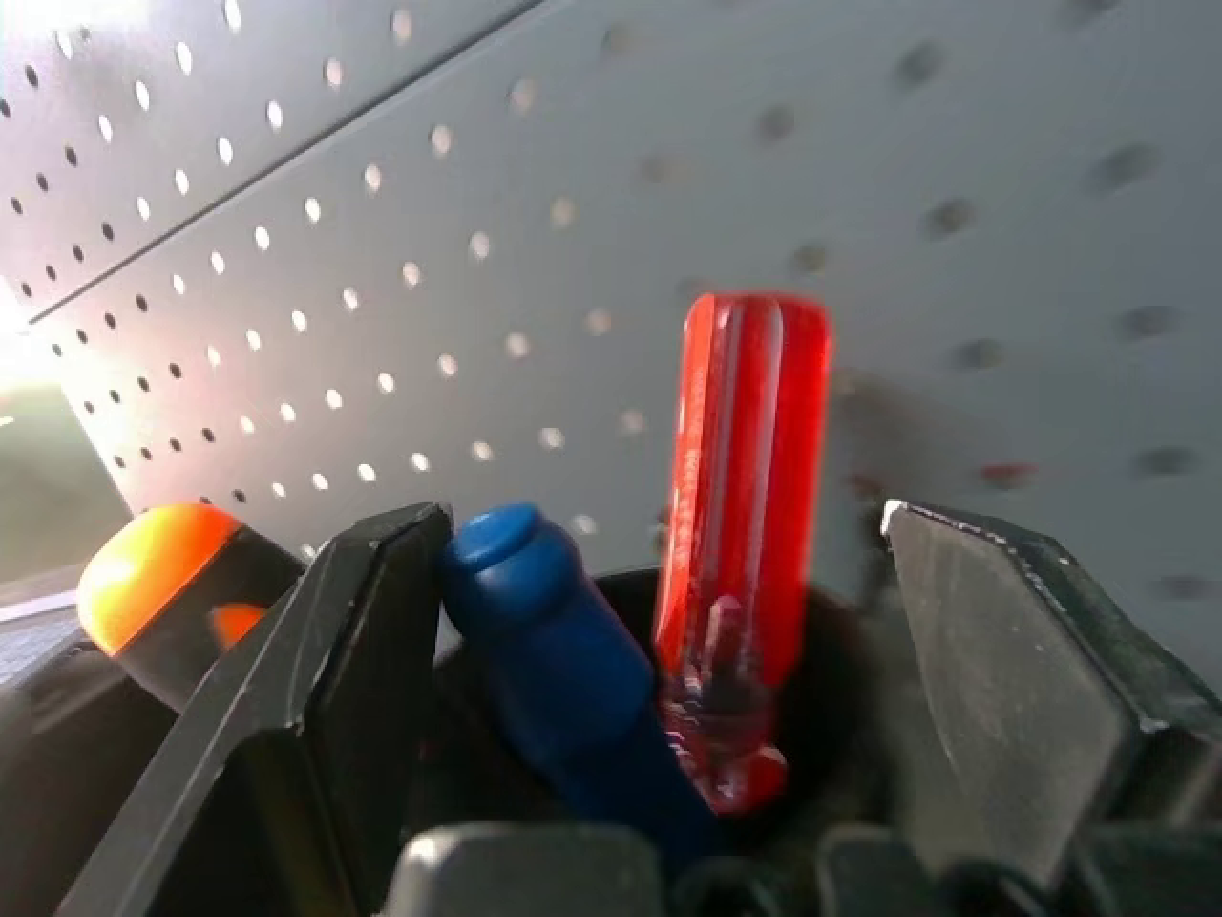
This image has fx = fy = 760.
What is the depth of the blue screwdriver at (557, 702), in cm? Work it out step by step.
Actual size ~ 2.2 cm
Edge pixels: (505, 728), (647, 659)
Apparent size = sqrt((647 - 505)**2 + (728 - 659)**2) = 158 px
Depth = focal length * actual size / apparent size = 760 * 2.2 / 158 = 10.6 cm
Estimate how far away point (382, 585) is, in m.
0.08
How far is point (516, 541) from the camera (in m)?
0.09
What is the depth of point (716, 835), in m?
0.11
